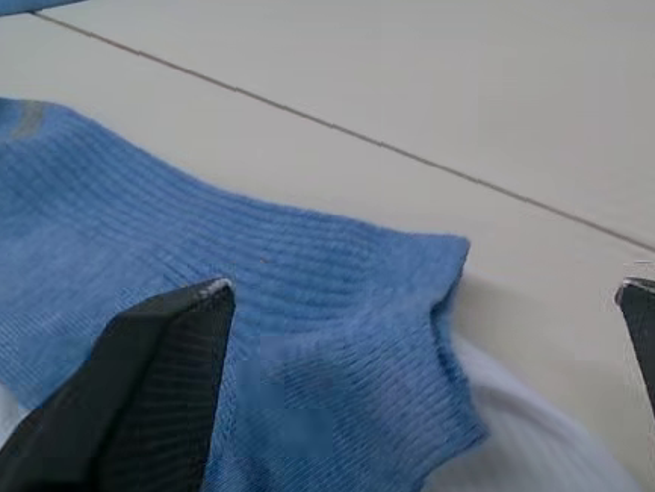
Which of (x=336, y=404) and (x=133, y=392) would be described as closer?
(x=133, y=392)

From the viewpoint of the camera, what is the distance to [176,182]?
178 mm

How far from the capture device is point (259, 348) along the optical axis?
13.7 cm

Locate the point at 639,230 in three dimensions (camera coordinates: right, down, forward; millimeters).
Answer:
(97, -5, 176)

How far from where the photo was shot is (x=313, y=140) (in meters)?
0.210

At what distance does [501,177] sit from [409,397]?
10.4cm

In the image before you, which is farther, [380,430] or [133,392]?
[380,430]

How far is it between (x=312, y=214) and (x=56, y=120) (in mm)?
92

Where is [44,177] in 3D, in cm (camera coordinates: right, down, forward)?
(-8.3, -2.0, 18.0)

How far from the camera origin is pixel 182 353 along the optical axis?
79 mm

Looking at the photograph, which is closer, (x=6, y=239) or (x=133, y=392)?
(x=133, y=392)

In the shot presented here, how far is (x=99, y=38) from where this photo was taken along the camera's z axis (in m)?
0.267

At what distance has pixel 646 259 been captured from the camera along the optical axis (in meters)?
0.168

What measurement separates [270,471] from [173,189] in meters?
0.091

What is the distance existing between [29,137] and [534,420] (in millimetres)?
167

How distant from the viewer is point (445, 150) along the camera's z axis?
0.204m

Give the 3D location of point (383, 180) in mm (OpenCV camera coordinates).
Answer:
(19, -21, 195)

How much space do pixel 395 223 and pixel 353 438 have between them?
0.267ft

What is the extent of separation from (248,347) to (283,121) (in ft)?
0.340

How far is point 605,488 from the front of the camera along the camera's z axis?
120 mm

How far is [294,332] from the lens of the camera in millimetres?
141

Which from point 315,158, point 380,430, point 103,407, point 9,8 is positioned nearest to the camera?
point 103,407

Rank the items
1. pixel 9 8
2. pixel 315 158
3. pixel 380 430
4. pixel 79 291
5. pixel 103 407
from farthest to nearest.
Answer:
1. pixel 9 8
2. pixel 315 158
3. pixel 79 291
4. pixel 380 430
5. pixel 103 407
